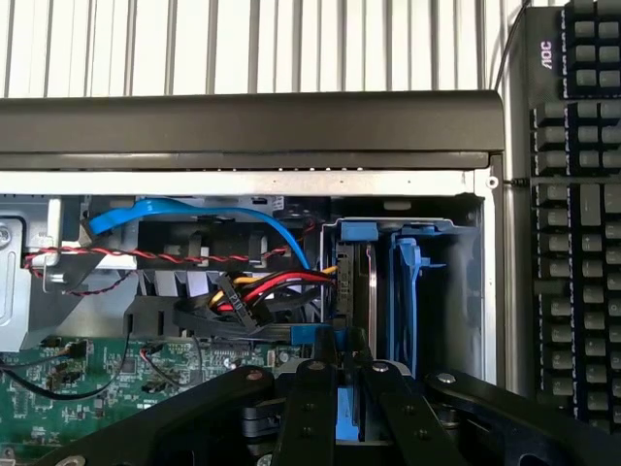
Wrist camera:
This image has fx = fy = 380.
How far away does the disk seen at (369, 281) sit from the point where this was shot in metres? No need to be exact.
The camera is 0.18 m from the disk seen at (369, 281).
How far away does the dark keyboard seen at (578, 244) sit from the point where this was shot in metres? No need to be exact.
The camera is 0.28 m from the dark keyboard seen at (578, 244).
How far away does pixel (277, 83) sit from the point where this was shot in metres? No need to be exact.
The camera is 0.35 m from pixel (277, 83).
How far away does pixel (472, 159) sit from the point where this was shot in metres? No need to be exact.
The camera is 0.16 m from pixel (472, 159).
